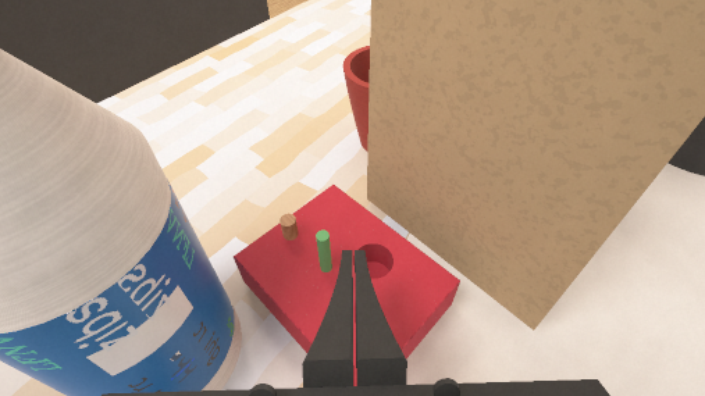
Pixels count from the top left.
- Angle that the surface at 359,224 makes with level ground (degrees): 0
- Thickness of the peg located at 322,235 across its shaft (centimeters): 0.5
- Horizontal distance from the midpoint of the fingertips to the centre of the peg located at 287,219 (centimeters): 5.0
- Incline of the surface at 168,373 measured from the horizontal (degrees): 90
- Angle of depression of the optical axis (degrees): 50
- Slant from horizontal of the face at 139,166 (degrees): 63
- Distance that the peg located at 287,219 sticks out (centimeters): 1.1
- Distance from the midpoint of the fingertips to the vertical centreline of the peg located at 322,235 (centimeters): 2.5
